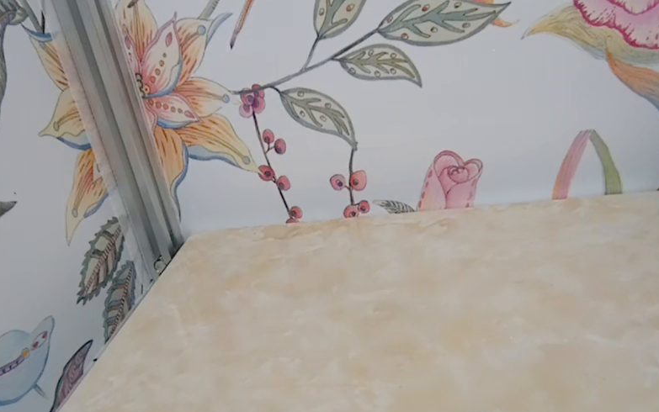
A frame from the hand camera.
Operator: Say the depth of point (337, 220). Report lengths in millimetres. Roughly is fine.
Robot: 501
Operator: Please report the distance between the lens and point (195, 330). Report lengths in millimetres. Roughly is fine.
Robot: 385
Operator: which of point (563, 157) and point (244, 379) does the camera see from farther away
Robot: point (563, 157)
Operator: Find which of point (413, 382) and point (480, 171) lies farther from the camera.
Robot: point (480, 171)
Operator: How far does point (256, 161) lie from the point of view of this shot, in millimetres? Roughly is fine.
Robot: 527
